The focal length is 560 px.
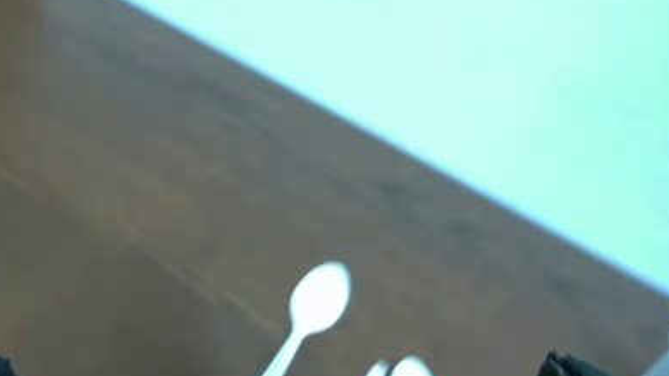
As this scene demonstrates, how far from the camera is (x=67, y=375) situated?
294 mm

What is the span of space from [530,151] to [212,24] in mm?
401

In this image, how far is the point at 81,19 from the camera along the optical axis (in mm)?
606

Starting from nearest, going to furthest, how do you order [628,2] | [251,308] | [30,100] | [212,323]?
1. [212,323]
2. [251,308]
3. [30,100]
4. [628,2]

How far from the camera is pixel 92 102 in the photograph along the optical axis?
49.5 centimetres

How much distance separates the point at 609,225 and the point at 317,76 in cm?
36.9

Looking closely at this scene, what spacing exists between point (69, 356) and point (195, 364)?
0.074 m

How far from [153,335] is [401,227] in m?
0.279

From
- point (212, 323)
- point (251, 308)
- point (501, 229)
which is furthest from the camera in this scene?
point (501, 229)

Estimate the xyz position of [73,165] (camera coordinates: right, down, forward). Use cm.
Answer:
(-20.6, -1.8, 42.1)

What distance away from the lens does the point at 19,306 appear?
312 mm

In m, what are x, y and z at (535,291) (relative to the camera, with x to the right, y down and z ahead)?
(0.191, 0.099, 0.559)

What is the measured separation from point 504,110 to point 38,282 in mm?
492

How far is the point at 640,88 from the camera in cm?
57.8

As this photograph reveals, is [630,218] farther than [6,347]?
Yes

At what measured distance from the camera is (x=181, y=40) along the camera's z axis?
0.666m

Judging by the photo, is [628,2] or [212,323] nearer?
[212,323]

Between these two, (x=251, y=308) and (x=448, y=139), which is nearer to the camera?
(x=251, y=308)

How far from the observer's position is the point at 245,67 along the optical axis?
0.677 meters

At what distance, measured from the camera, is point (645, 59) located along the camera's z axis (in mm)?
565

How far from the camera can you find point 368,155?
63.1 cm

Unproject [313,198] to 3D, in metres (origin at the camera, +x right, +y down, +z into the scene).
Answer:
(-0.021, 0.010, 0.525)

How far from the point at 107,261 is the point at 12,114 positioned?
0.175 m
